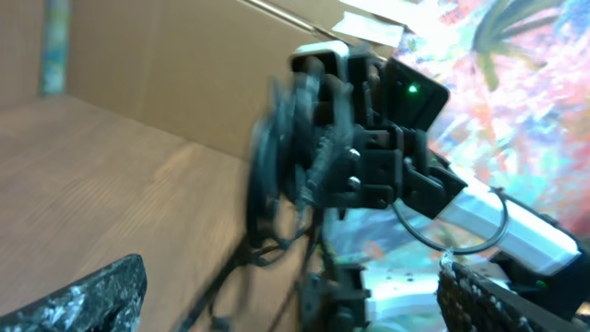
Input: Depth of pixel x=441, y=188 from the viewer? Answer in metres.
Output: 0.314 metres
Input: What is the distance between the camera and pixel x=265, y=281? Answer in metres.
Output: 0.583 metres
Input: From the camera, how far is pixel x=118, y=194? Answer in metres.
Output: 0.613 metres
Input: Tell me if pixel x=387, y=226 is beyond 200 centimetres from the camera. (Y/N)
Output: N
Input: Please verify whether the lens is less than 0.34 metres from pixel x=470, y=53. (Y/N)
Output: N
